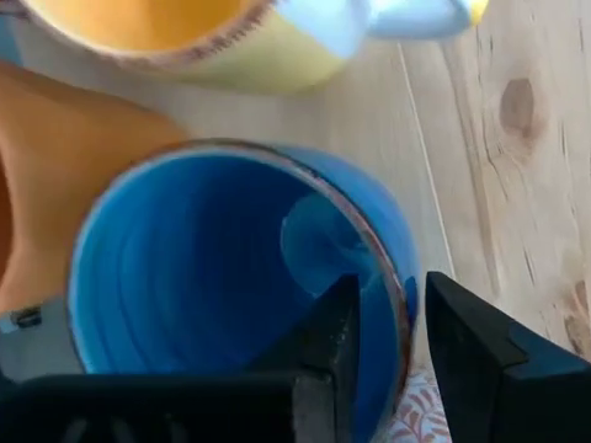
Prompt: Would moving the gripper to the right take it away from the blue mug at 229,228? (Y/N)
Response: Y

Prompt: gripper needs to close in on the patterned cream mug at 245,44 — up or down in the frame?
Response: up

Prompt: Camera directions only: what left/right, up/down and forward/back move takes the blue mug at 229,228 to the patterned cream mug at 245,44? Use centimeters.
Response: 2.0 right / 4.0 up / 5.3 back

